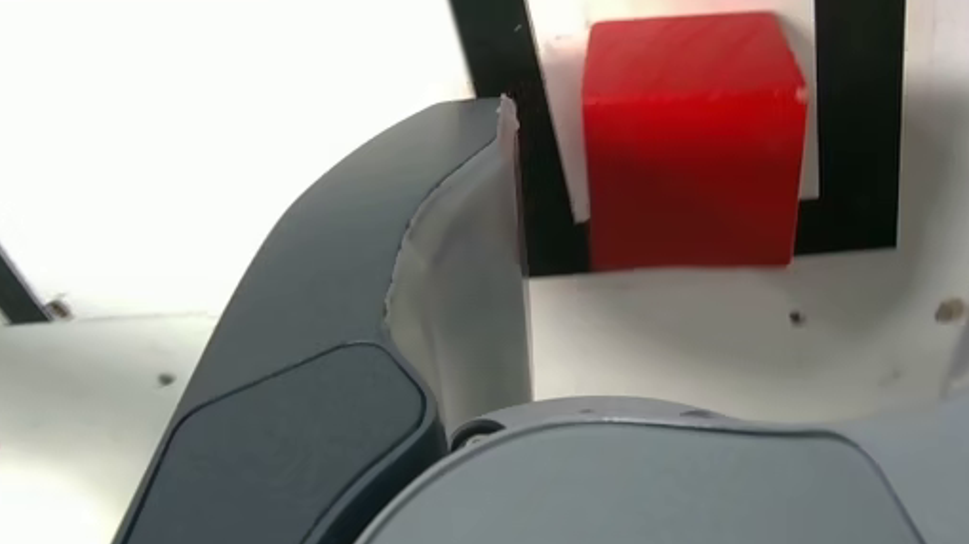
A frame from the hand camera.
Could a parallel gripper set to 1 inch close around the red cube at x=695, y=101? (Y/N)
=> N
